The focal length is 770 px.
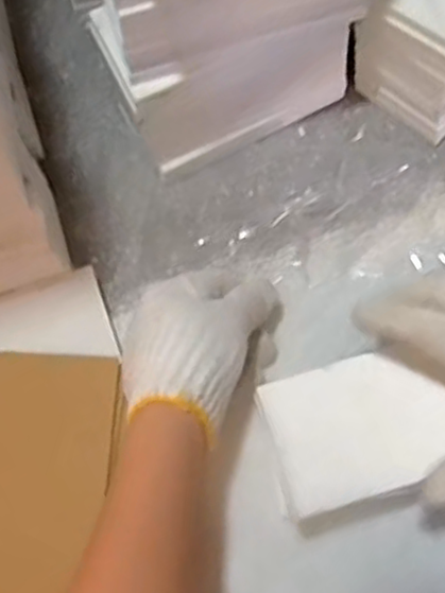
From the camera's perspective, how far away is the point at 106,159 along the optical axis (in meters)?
0.568

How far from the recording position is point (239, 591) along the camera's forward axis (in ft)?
1.473

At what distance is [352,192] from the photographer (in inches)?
21.45

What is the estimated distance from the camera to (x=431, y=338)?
15.54 inches

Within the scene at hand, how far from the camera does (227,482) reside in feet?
1.527

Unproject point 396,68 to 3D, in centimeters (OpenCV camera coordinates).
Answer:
(11.8, -15.5, 52.4)

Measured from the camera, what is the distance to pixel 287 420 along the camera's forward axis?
419 mm

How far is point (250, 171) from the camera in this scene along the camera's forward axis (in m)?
0.560

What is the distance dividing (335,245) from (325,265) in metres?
0.018

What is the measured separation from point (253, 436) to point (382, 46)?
273 millimetres

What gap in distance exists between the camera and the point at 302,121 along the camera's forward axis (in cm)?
57.2

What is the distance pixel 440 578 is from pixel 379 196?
0.834ft

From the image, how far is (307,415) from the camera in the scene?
0.419 m

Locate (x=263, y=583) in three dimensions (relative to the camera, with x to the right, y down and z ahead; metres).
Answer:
(0.024, 0.170, 0.451)

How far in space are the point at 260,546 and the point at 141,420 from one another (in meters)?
0.136

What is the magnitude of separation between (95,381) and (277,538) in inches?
5.72

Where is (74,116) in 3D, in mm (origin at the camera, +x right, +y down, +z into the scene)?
(-112, -137, 584)

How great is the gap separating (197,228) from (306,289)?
8.9 centimetres
